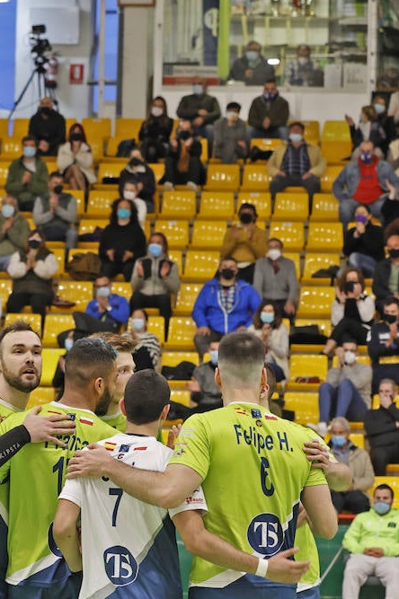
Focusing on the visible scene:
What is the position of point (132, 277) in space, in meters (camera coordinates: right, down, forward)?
(-0.92, -0.31, 20.19)

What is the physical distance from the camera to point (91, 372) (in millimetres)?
6209

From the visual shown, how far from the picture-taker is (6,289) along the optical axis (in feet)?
68.6

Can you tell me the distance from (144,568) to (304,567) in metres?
0.65

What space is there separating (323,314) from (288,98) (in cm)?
668

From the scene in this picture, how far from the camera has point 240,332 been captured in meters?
6.02

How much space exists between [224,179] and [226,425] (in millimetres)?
17850

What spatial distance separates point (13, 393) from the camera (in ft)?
20.9

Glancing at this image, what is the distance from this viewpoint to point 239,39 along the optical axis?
85.6 feet

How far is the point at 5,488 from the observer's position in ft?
20.4

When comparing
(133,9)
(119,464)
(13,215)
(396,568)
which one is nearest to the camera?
(119,464)

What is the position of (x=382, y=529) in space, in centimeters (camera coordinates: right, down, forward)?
(190, 239, 1524)

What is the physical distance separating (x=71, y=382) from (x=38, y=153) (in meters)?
18.0

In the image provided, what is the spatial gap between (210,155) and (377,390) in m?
7.26

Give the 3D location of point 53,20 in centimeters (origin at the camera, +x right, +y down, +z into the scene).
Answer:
(-271, -517, 2744)

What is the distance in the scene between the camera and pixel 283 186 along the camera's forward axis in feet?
74.7

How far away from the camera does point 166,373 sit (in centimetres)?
1879

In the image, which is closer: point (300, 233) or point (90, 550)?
point (90, 550)

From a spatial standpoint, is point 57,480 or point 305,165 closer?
point 57,480

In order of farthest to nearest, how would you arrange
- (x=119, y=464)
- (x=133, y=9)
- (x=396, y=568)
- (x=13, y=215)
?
(x=133, y=9), (x=13, y=215), (x=396, y=568), (x=119, y=464)

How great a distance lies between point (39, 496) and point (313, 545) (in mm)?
1271

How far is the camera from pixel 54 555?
20.0 ft
